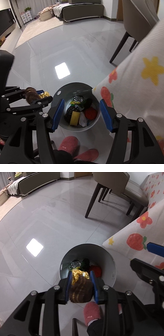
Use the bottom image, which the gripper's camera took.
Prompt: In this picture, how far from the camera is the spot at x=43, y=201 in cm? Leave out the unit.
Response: 82.3

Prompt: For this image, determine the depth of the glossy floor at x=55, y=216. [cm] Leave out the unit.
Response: 71.5

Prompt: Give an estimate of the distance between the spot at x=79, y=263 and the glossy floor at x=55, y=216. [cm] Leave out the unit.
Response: 57.4

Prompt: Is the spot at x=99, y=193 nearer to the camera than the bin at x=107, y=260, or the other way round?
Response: bin at x=107, y=260

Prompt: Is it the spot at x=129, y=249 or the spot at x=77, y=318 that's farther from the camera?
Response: spot at x=77, y=318

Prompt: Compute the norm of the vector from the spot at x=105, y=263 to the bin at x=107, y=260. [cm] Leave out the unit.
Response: 3.5

